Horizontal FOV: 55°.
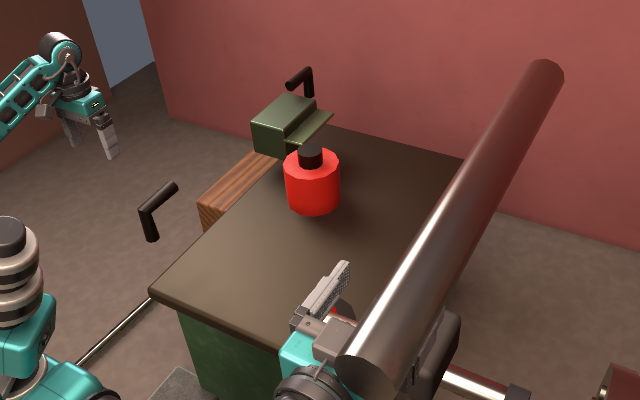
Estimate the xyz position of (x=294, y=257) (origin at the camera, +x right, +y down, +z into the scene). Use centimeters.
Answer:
(-7.7, 17.3, 183.9)

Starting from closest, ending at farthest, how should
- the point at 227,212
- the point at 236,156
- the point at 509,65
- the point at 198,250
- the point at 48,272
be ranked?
1. the point at 198,250
2. the point at 227,212
3. the point at 509,65
4. the point at 48,272
5. the point at 236,156

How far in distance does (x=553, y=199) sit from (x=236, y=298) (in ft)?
5.018

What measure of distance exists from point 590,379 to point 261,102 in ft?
6.454

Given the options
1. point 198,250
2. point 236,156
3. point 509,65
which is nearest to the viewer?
point 198,250

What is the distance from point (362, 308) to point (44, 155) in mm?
2441

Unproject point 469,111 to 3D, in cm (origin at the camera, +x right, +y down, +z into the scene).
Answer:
(62.4, -36.9, 255.5)

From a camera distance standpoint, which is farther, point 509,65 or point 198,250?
point 509,65

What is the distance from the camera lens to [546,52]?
2.243 m

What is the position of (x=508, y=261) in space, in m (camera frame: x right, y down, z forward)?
(0.784, 0.256, 2.548)

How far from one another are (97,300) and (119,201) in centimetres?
65.0

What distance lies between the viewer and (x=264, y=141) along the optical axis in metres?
2.083

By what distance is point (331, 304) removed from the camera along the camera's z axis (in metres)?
0.620

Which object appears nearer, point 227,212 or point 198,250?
point 198,250

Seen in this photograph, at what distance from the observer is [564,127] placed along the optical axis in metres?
2.380

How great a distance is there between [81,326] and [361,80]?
156.8 cm

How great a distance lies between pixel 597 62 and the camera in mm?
2171

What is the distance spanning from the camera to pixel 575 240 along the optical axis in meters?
2.617

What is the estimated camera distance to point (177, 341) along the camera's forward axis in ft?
7.673

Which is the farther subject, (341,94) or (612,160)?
(341,94)

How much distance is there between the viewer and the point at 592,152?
2382mm

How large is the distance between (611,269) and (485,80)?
91.9 cm

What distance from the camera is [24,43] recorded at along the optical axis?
320.3 cm
